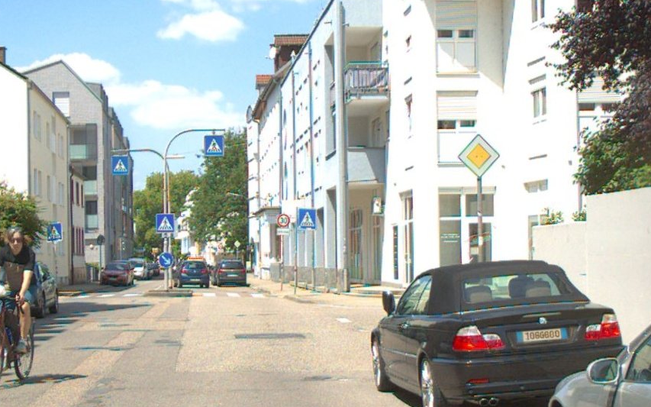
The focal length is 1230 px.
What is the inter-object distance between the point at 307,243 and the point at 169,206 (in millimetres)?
6818

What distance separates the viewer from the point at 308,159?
190 ft

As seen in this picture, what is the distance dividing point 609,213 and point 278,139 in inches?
2226

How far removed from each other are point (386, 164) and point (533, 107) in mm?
8511

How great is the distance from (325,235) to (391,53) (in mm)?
8658

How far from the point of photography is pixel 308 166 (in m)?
58.0

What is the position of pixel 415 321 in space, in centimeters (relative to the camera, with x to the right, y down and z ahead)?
(88, 110, 1220)

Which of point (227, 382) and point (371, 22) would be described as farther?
point (371, 22)

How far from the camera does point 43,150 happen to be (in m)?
63.7

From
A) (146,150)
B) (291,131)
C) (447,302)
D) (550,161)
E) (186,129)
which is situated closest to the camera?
(447,302)

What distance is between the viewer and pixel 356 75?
147ft

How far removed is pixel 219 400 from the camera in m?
12.8

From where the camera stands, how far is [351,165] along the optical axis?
46.1 metres

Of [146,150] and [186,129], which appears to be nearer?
[186,129]

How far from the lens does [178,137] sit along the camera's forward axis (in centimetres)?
4994

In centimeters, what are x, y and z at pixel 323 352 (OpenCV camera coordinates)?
(-4, 220, 1916)

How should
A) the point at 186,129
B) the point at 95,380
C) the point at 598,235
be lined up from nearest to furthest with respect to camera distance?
the point at 95,380 → the point at 598,235 → the point at 186,129

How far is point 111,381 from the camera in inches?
586

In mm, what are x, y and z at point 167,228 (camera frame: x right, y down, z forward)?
(-6402, 956, 49592)

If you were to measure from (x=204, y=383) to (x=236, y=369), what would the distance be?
6.02ft

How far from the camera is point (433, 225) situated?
40260 millimetres

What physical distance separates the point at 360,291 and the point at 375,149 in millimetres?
5505
